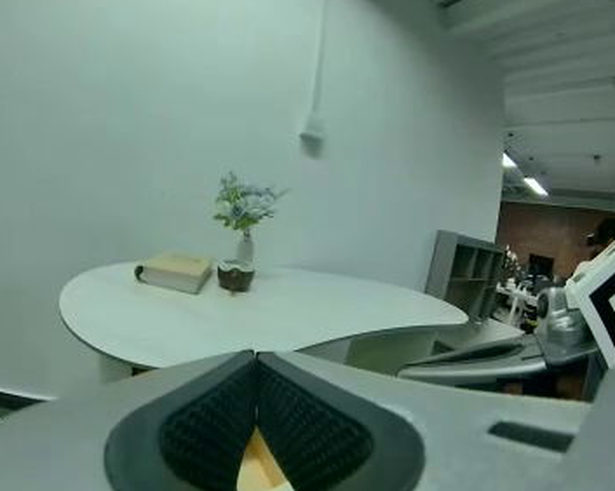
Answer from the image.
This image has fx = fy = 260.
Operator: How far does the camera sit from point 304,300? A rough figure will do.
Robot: 28 inches.
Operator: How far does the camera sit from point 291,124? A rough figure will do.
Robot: 38 inches.
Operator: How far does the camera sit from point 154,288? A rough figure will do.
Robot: 21 inches.
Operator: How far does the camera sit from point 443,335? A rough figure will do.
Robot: 62 inches.
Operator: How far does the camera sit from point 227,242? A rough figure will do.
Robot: 36 inches.
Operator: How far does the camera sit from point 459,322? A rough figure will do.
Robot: 31 inches.
